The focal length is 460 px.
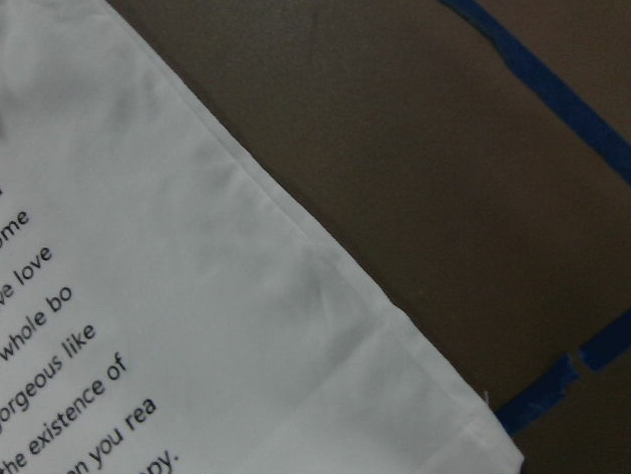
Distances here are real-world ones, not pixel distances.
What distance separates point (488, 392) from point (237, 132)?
147 millimetres

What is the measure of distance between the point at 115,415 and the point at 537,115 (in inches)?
8.46

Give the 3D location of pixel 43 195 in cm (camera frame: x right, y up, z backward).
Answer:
(-13.3, 2.0, -22.6)

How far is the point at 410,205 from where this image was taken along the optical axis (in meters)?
0.185

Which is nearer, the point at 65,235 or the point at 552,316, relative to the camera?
the point at 552,316

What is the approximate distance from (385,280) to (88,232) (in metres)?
0.139

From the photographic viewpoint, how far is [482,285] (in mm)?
176

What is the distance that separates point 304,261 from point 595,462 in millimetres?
127

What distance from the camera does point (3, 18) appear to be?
0.236m

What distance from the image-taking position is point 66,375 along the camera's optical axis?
0.212m

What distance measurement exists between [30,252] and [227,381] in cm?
11.8

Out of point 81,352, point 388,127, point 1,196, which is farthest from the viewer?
point 1,196

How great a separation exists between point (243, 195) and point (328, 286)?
0.054m

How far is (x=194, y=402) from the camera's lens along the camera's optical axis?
198mm

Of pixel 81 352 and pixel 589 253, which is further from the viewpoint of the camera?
pixel 81 352

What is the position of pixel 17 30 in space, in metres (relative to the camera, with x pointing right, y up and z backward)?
(-0.151, 0.104, -0.233)

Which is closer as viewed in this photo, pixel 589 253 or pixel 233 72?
pixel 589 253

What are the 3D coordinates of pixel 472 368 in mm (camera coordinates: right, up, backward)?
(59, -49, -174)

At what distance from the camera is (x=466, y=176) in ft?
0.591

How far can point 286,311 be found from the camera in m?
0.191

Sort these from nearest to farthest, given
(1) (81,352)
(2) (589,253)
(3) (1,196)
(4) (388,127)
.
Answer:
1. (2) (589,253)
2. (4) (388,127)
3. (1) (81,352)
4. (3) (1,196)

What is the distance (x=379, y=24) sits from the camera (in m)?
0.194

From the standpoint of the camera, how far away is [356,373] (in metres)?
0.182
